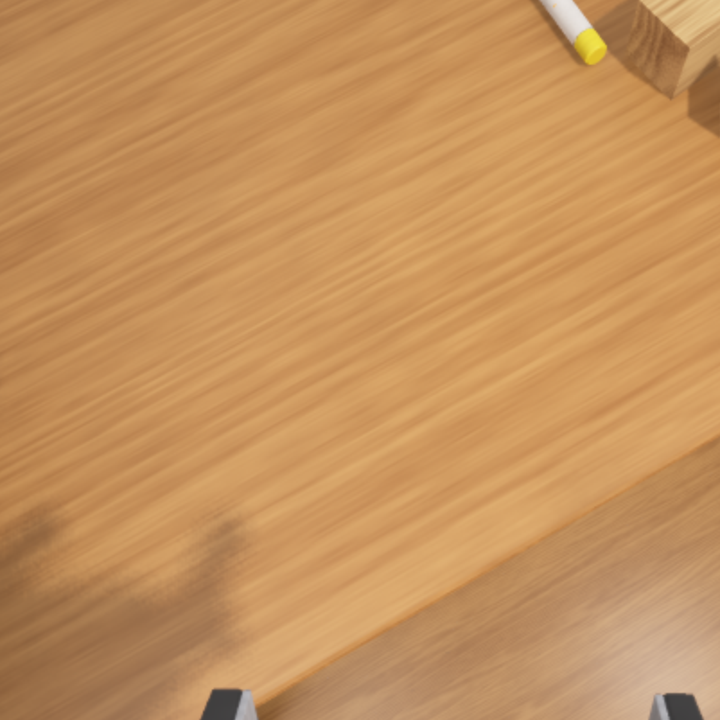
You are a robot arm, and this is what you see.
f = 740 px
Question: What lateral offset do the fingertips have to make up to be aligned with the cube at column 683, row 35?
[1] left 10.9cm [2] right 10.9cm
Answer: [2] right 10.9cm

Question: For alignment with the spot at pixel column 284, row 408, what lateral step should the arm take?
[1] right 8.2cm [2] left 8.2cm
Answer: [2] left 8.2cm

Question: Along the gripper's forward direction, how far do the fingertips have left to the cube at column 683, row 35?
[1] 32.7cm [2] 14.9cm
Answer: [1] 32.7cm

